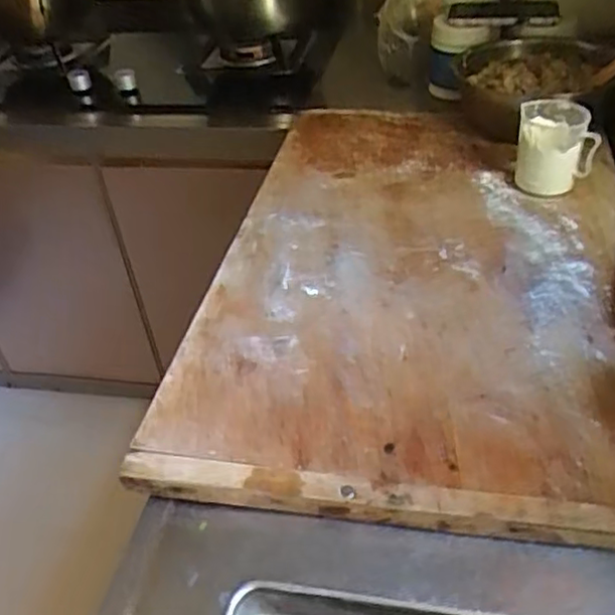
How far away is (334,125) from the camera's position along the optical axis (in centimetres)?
97.2

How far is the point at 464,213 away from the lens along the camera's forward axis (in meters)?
0.767

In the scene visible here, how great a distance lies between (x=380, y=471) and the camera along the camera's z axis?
52.9cm

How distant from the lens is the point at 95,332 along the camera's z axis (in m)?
1.530

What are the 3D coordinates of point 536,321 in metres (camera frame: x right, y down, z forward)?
(0.211, 0.013, 0.624)

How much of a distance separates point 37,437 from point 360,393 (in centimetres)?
139.0

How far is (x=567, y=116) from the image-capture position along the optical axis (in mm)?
772

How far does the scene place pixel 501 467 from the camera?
515 millimetres

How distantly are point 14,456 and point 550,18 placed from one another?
1560mm

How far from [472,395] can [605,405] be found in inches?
4.13

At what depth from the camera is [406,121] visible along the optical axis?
95.6 cm

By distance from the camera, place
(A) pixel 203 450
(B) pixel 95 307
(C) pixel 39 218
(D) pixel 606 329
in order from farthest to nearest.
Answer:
(B) pixel 95 307, (C) pixel 39 218, (D) pixel 606 329, (A) pixel 203 450

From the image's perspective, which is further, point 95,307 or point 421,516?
point 95,307

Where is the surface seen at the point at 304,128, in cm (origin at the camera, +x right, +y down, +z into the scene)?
(-0.4, -25.8, 98.3)

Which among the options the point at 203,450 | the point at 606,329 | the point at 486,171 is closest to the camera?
the point at 203,450

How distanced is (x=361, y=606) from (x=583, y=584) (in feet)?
0.508

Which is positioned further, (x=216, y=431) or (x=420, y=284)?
(x=420, y=284)

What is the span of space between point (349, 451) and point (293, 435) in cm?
4.8

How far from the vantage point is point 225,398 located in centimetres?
59.5

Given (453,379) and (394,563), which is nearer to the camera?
(394,563)

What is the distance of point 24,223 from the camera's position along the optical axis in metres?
1.354

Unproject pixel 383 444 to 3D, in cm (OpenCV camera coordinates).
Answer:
(6.1, 10.9, 54.5)

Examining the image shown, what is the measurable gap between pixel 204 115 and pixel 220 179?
0.119 meters
